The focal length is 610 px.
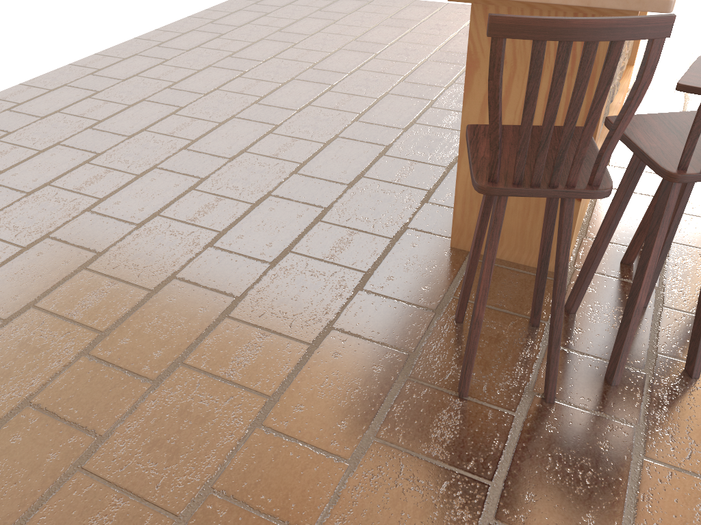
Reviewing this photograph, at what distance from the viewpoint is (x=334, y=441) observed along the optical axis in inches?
80.4

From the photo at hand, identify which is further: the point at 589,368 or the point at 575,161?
the point at 589,368

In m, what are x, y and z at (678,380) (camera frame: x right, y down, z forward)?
(1.20, 0.43, 2.22)

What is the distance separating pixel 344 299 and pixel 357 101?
2.25 metres

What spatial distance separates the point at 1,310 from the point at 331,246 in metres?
1.49

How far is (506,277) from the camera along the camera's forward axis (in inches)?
107

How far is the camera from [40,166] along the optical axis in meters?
3.73

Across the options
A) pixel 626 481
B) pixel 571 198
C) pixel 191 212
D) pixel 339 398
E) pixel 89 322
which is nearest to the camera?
pixel 571 198

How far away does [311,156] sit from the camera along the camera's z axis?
3.75 meters

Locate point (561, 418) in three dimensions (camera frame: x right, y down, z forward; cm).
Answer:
(73, 54, 209)

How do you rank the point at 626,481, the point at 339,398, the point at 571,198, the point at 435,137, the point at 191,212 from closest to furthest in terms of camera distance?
the point at 571,198 → the point at 626,481 → the point at 339,398 → the point at 191,212 → the point at 435,137

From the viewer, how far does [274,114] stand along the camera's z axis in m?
4.28

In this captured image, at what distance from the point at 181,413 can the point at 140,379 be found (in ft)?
0.83

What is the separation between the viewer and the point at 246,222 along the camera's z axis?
10.3 ft

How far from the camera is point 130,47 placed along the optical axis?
564 centimetres

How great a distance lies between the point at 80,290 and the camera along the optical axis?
2.74m

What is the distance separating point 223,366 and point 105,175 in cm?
186

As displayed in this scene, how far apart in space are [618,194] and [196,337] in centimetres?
169

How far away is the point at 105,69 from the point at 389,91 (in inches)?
97.2

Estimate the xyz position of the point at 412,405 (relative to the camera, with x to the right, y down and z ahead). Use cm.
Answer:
(22, 51, 215)

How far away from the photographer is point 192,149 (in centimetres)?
387

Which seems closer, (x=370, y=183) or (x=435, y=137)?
(x=370, y=183)

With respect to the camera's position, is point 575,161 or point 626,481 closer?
point 575,161
